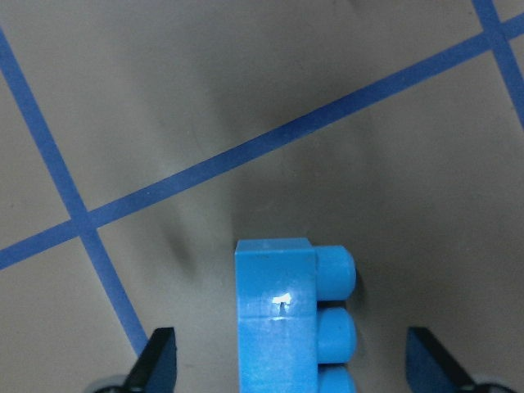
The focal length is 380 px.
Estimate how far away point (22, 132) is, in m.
0.187
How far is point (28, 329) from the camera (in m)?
0.195
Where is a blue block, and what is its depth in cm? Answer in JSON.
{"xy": [288, 337], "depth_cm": 16.5}
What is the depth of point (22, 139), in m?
0.187
